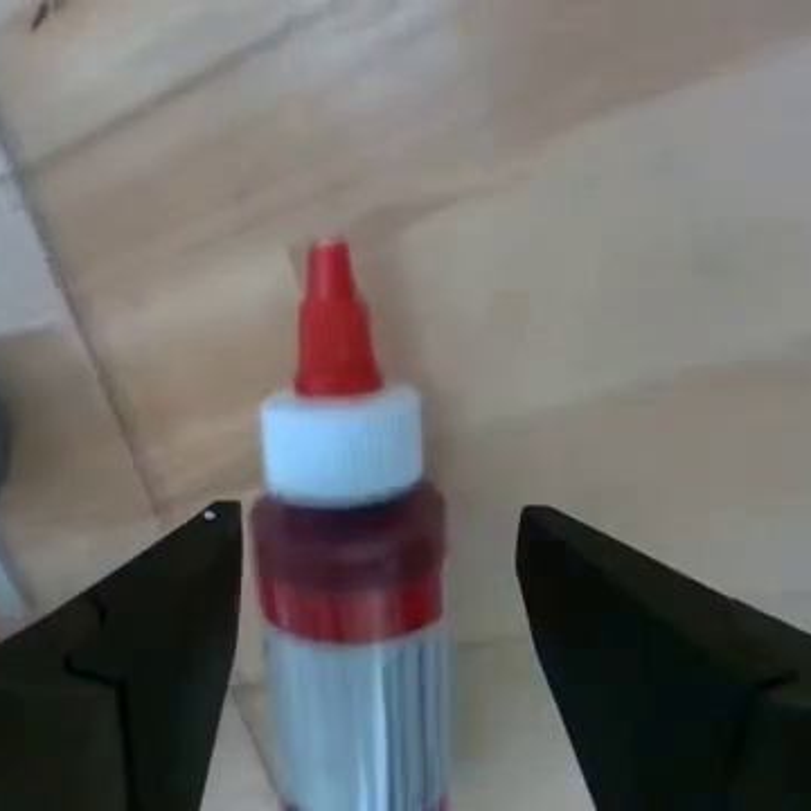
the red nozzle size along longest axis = 2.7 cm
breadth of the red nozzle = 1.2 cm
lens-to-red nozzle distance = 12.2 cm
